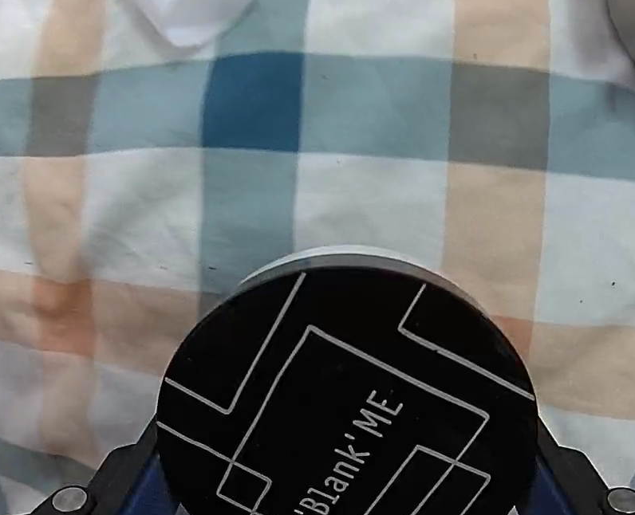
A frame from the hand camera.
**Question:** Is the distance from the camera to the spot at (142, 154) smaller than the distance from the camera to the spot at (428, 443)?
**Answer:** no

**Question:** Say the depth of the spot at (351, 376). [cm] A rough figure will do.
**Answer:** 8

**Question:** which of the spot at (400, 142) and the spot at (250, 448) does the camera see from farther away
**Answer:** spot at (400, 142)

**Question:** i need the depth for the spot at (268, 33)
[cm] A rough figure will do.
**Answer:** 14

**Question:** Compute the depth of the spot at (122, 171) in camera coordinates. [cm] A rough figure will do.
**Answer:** 16

